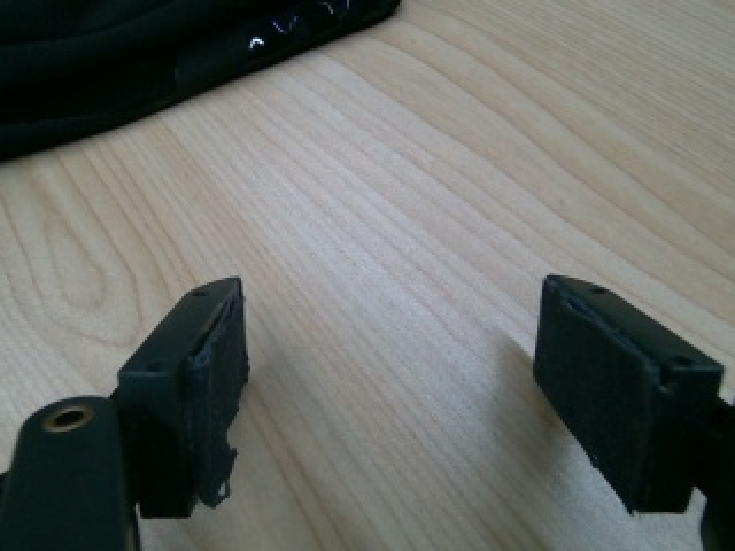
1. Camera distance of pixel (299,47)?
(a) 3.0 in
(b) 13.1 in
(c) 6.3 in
c
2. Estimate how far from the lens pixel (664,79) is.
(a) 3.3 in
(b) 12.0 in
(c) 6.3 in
c
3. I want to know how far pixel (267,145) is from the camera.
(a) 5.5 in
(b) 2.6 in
a
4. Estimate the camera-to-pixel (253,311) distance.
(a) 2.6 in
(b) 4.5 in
b
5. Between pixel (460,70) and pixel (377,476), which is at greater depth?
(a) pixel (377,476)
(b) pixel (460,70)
b
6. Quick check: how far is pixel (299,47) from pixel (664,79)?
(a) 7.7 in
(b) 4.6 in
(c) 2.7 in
b
